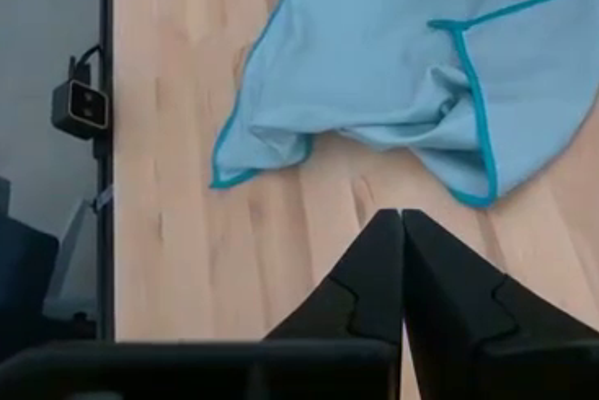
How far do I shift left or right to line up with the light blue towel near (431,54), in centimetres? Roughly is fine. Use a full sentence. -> The lateral shift required before the jaws line up with the light blue towel near (431,54) is 5 centimetres right.
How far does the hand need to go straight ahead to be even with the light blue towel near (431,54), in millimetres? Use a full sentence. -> Along where the gripper points, the separation between its tips and the light blue towel near (431,54) is 328 millimetres.
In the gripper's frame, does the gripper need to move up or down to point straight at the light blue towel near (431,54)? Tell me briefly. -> The gripper should go down.
